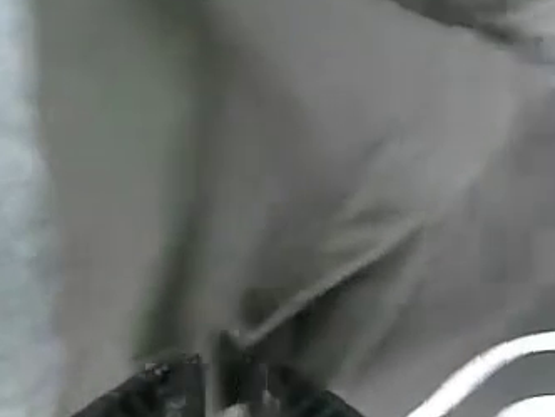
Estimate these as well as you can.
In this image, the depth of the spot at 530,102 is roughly 14.5 cm.
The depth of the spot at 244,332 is 16.3 cm.
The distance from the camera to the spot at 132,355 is 17.6 cm.
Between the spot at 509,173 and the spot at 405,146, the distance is 2.1 cm.
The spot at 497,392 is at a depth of 16.5 cm.
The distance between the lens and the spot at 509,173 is 14.9 cm.
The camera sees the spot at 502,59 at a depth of 14.2 cm.
